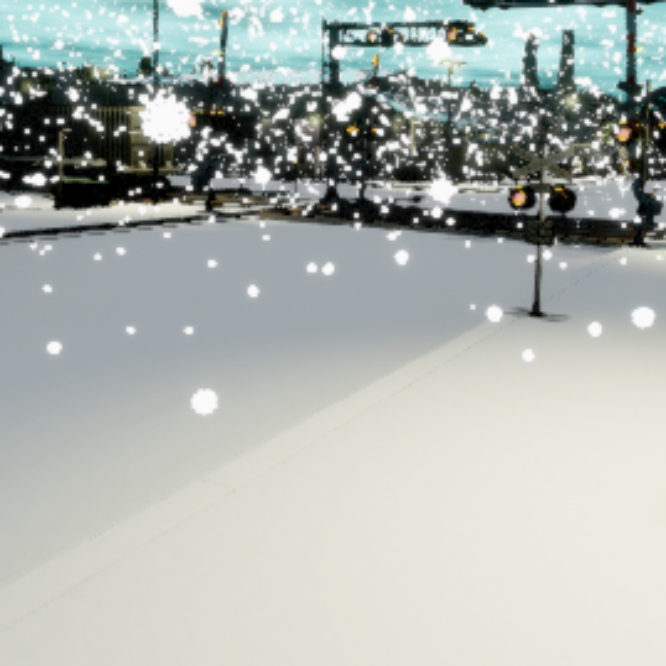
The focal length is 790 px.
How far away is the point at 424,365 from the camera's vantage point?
32.2ft

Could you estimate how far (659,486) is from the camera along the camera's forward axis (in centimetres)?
633

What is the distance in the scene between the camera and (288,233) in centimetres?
2698

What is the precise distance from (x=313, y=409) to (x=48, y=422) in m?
2.69

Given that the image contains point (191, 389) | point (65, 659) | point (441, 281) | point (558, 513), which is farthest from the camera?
point (441, 281)

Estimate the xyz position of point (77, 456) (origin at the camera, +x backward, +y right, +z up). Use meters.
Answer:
(-7.93, -2.25, -1.07)

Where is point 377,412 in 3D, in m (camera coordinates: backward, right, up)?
(-8.23, 0.51, -0.77)

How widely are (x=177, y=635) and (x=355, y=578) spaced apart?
1.09 metres

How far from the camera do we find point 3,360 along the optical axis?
1123cm

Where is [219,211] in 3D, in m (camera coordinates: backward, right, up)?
(-31.13, -4.17, 4.79)

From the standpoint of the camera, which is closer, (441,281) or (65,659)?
(65,659)

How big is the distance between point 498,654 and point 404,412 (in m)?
3.95

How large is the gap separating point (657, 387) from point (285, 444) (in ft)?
14.8

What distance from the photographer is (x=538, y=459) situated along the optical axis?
6.95 meters

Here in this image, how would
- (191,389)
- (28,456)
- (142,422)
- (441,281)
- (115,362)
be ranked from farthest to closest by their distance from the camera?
(441,281)
(115,362)
(191,389)
(142,422)
(28,456)

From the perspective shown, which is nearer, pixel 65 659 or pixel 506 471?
pixel 65 659

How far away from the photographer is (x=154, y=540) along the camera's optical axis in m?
5.71

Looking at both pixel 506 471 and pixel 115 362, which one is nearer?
pixel 506 471

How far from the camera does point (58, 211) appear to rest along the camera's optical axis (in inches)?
1179

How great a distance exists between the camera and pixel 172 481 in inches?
288

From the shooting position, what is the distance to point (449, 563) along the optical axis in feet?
17.3

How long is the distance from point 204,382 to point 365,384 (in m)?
1.98

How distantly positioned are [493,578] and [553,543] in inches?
26.1
